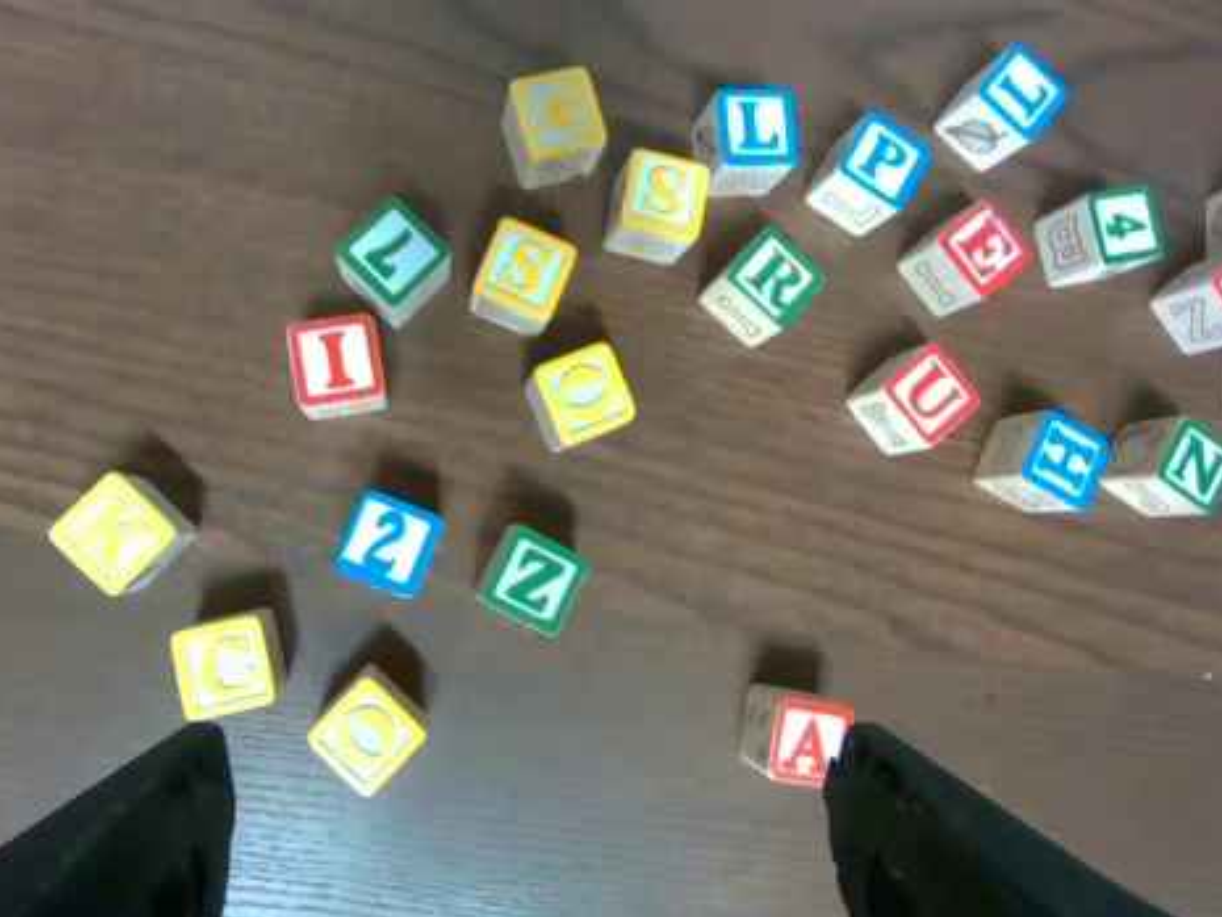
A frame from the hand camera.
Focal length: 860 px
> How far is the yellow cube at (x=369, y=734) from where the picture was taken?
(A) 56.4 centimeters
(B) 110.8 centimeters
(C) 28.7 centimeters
C
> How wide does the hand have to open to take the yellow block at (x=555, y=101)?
2.9 centimeters
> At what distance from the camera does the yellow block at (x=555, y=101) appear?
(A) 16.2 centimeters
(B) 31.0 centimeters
B
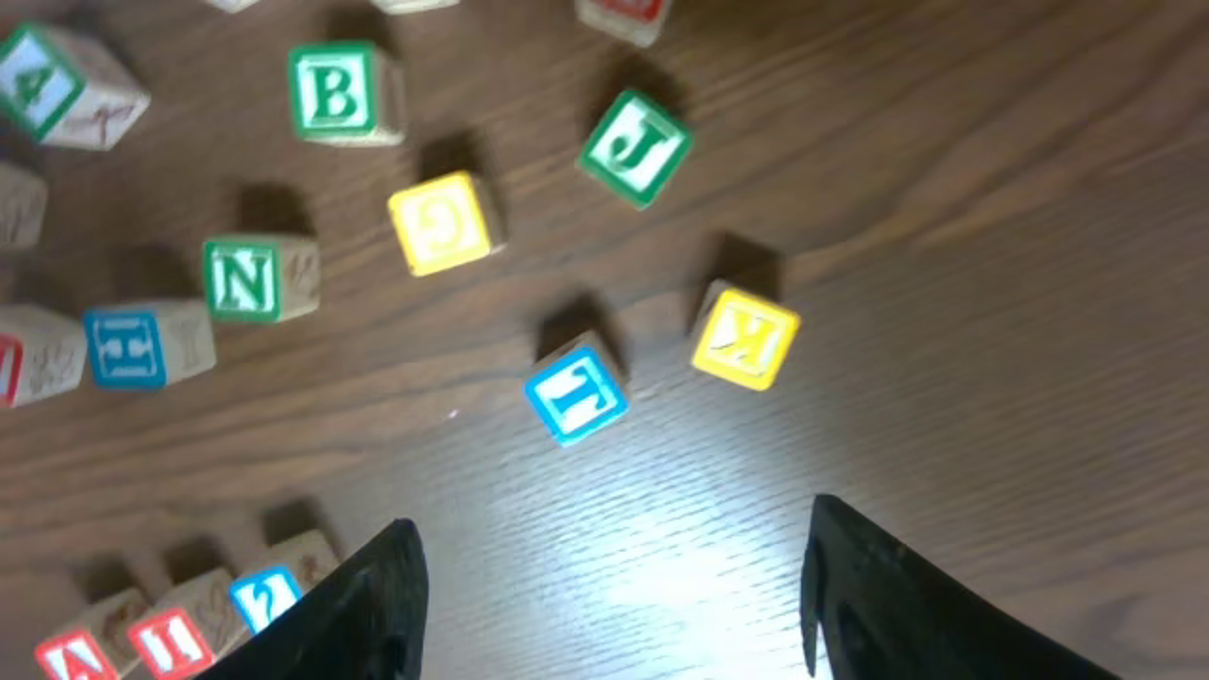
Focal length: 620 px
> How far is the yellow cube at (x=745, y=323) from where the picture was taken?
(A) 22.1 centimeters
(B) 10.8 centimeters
A
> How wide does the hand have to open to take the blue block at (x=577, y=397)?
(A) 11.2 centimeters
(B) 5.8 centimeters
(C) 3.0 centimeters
C
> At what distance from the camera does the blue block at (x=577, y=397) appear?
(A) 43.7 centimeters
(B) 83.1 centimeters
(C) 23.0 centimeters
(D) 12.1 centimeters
C
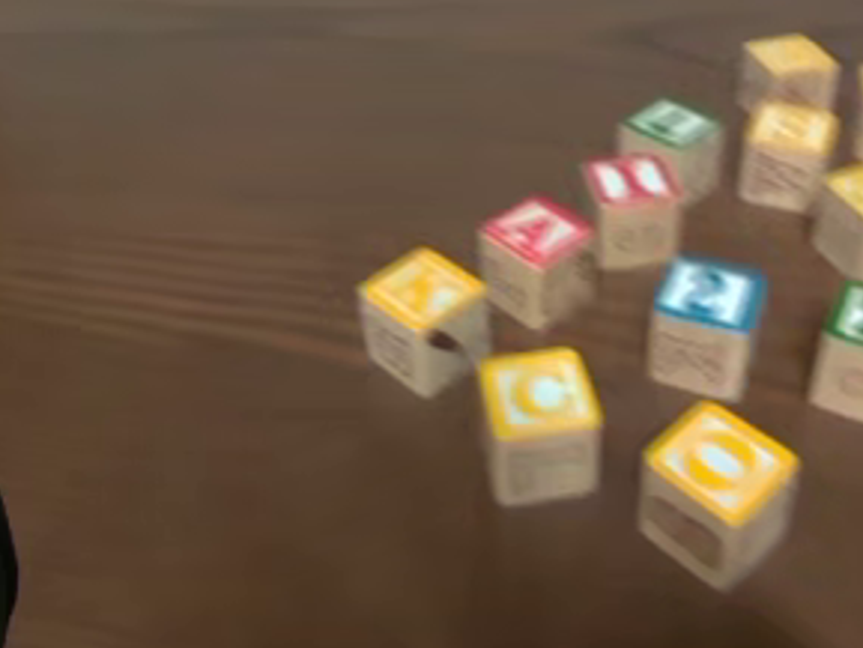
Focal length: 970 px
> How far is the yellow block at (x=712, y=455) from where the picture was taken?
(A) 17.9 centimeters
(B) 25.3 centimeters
B
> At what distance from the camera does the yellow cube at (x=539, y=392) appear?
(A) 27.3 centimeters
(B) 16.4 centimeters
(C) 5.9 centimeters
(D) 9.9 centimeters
A
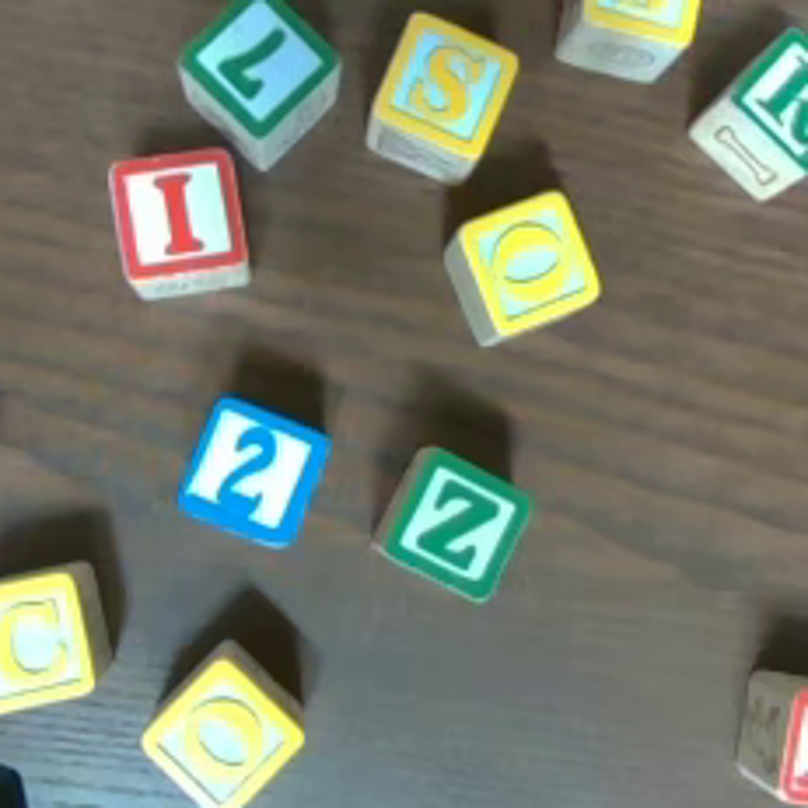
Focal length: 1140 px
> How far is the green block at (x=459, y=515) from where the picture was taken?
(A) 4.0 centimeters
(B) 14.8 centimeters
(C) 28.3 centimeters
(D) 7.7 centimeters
C
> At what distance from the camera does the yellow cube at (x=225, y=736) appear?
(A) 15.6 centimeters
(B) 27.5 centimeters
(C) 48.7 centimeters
B
